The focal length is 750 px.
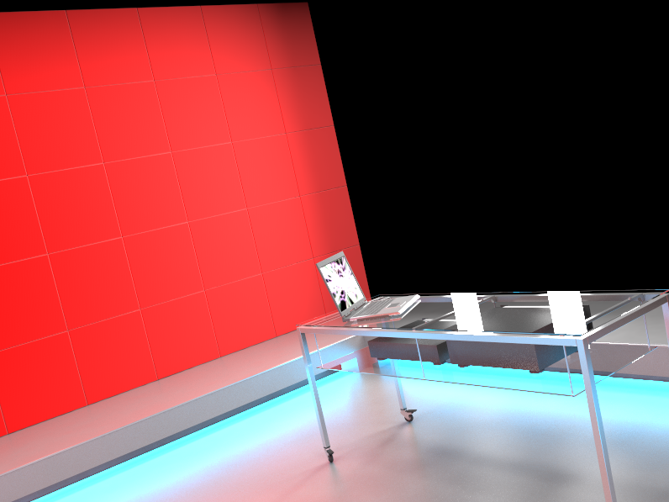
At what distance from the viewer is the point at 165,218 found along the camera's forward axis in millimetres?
5156

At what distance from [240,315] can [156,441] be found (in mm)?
1467

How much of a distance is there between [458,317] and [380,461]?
934 millimetres

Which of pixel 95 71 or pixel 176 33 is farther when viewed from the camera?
pixel 176 33

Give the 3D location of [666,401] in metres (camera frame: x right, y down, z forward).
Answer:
(1.53, 0.69, 3.43)

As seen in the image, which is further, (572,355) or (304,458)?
(304,458)

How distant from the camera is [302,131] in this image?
592 centimetres

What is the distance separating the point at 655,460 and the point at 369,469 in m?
1.21

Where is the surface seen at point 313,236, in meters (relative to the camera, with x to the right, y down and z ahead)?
(-0.17, -0.11, 5.93)

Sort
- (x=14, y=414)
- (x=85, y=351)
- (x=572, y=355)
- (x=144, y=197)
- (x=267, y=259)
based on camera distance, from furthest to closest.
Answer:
(x=267, y=259) → (x=144, y=197) → (x=85, y=351) → (x=14, y=414) → (x=572, y=355)

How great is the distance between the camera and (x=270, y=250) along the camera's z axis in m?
5.67

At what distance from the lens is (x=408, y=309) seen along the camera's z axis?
3.32 metres

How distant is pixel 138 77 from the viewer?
5.10 m

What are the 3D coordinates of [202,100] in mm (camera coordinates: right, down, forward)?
(-955, -1084, 5392)

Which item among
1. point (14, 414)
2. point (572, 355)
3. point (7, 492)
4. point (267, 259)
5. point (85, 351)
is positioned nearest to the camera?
point (572, 355)

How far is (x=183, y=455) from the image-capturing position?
13.6 ft

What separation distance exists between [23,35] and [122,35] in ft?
2.15

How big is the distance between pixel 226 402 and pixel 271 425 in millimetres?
319

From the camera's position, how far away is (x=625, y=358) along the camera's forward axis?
2653 mm

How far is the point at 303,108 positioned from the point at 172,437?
2.80 metres

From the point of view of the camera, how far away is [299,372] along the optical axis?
4.80m

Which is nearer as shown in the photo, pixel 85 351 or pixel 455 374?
pixel 455 374

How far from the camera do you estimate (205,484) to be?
3629mm
